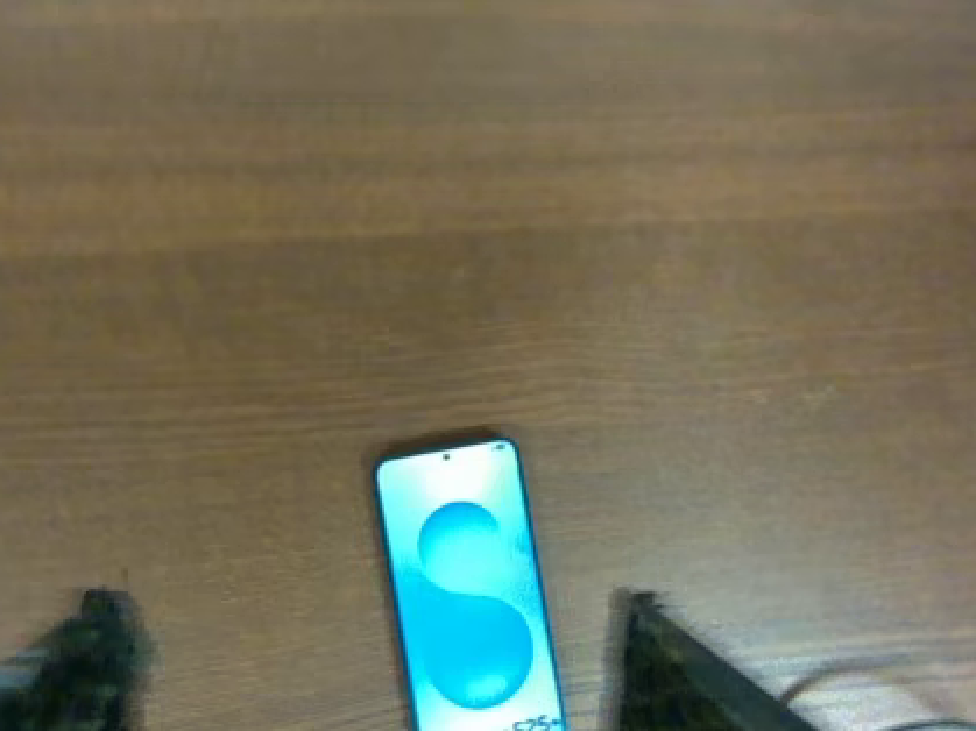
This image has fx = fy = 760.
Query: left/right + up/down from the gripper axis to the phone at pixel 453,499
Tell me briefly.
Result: Go 3.1 cm right and 15.4 cm down.
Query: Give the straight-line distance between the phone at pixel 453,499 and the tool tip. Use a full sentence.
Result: The phone at pixel 453,499 is located 29.0 cm from the end effector's fingertips.
